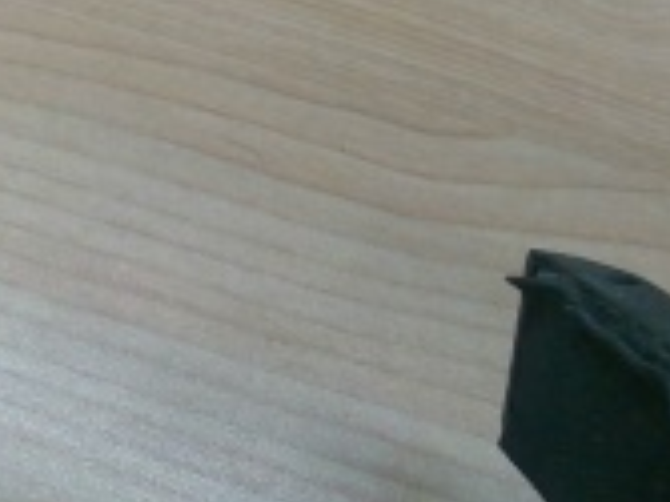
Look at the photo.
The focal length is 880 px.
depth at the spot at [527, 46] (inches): 7.0
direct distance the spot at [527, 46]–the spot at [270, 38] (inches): 1.9
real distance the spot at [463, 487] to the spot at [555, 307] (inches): 2.0
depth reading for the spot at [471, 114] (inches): 6.6
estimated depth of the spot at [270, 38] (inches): 6.8
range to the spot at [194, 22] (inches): 6.8
